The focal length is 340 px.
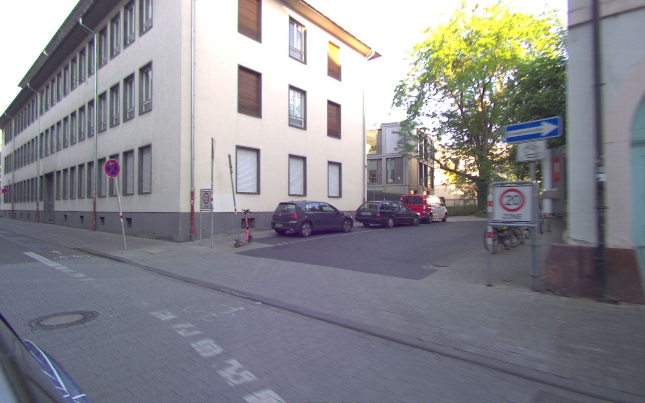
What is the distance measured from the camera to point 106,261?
9.90 metres

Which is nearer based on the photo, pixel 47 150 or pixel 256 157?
pixel 256 157

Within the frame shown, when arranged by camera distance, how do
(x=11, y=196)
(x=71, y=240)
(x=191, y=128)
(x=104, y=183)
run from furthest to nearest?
(x=11, y=196)
(x=104, y=183)
(x=71, y=240)
(x=191, y=128)

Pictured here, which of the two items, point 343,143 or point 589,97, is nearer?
point 589,97

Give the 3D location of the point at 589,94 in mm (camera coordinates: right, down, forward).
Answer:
(3882, -1460, 4779)

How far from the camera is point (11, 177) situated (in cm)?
3769

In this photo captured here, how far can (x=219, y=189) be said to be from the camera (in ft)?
45.1

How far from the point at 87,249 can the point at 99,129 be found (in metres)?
9.33

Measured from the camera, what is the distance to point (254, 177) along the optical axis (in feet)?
50.5

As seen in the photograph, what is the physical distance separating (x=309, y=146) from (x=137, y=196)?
341 inches

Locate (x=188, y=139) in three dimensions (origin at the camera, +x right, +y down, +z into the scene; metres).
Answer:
(-4.93, -2.26, 12.78)

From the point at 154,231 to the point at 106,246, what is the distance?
1.83 meters

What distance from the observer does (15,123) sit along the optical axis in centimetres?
3656

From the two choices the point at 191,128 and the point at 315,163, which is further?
the point at 315,163

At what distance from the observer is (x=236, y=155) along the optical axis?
14.5 meters

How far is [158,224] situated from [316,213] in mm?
6445

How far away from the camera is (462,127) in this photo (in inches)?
1329

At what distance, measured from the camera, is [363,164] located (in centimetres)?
2215

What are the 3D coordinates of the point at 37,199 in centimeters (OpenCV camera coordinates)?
(-2337, -3, 2801)

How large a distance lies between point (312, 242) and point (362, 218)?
5992mm

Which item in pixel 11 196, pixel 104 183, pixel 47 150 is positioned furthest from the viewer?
pixel 11 196

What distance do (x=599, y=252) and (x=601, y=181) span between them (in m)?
0.95

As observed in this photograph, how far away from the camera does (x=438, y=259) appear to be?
27.5ft
